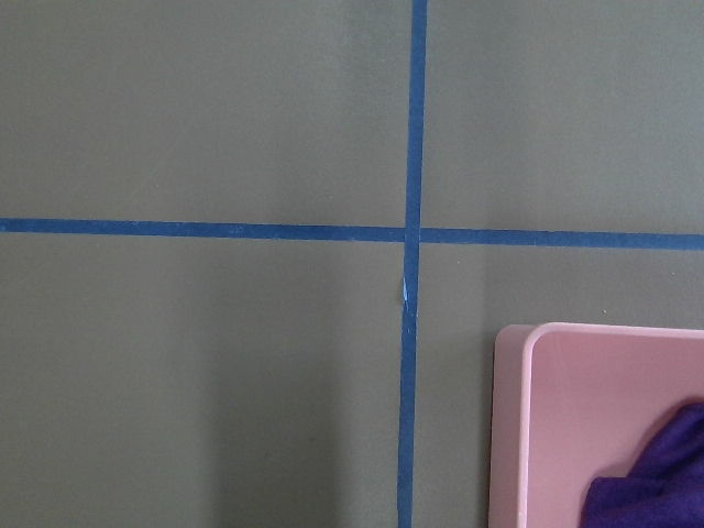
Question: Has the spot at pixel x=153, y=303 got more than 200 mm of space between it and the camera? Yes or no?
Answer: Yes

Question: Estimate the camera's range to the spot at pixel x=134, y=341.
Answer: 353 mm

Question: Camera-to-spot at pixel x=290, y=383 range?
Answer: 345 mm

Question: What distance separates the spot at pixel x=290, y=383 from the spot at pixel x=243, y=457?
Answer: 59 mm

Question: Let me know whether the spot at pixel x=391, y=79 is farther from the camera than 500 mm. Yes or no?
Answer: No

Question: What's the distance to the spot at pixel x=243, y=457 from the camera position?
Answer: 345 mm

Question: Depth of the spot at pixel x=623, y=372 from the viewer?
Answer: 330 mm

